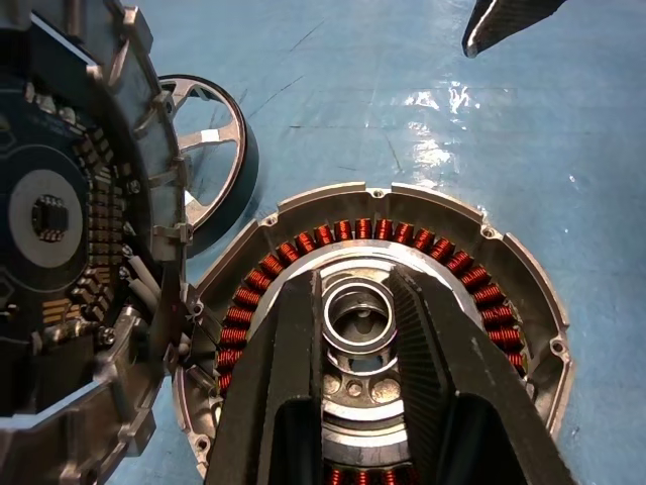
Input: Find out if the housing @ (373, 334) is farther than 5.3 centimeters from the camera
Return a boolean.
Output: true
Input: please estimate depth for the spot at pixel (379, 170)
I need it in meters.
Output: 0.178
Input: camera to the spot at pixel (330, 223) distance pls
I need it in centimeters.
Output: 12.8
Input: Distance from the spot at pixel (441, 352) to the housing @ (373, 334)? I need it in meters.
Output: 0.038
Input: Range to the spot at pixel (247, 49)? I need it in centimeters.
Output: 26.2
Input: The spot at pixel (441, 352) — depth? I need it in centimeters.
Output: 6.7
